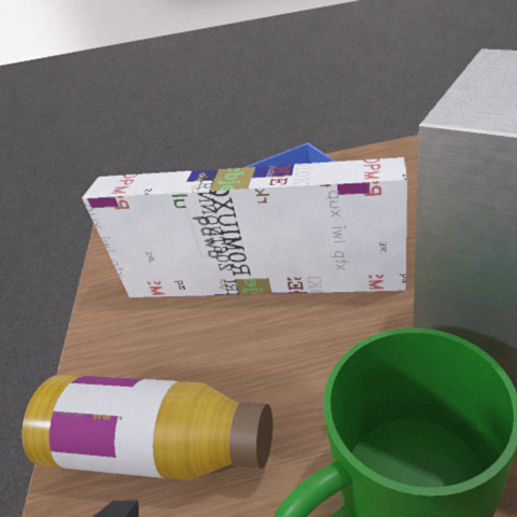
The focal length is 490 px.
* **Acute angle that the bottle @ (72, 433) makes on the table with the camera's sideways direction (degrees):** 13
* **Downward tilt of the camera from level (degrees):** 38
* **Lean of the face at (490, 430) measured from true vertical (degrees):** 1
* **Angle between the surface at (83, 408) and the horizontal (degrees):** 15
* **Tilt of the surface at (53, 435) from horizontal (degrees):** 49
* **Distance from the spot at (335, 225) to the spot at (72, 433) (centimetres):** 18
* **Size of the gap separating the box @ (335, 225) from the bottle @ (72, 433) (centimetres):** 9
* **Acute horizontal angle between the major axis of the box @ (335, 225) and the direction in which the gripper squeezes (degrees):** 6
